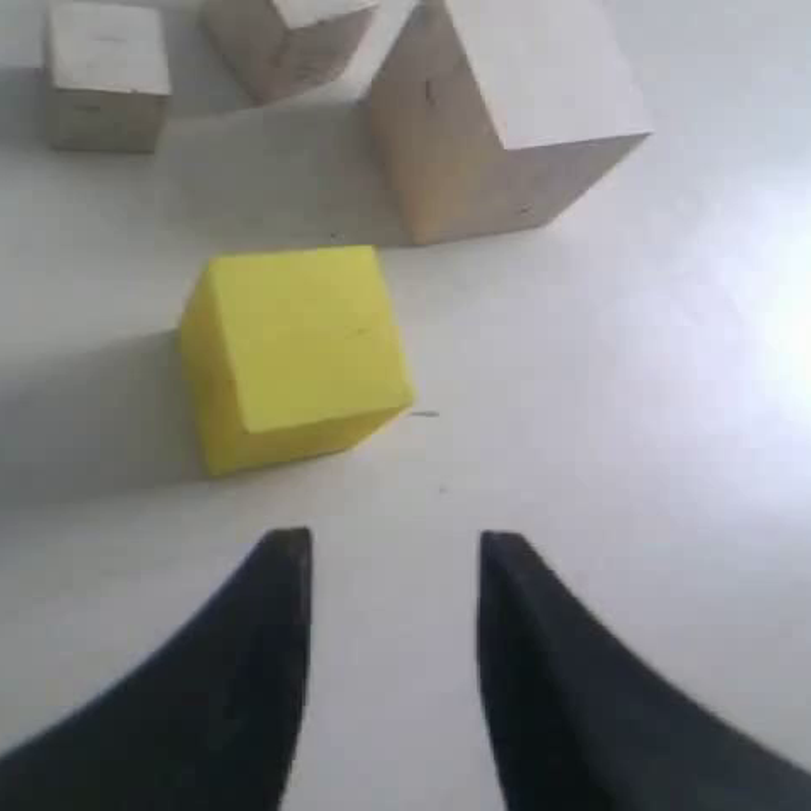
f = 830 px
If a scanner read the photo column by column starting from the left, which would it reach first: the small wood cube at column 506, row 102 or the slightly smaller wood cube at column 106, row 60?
The slightly smaller wood cube
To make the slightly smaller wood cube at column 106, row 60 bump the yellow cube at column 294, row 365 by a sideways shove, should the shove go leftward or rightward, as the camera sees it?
Rightward
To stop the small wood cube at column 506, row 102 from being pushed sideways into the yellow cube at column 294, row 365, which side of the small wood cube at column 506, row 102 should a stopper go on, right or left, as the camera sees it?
Left
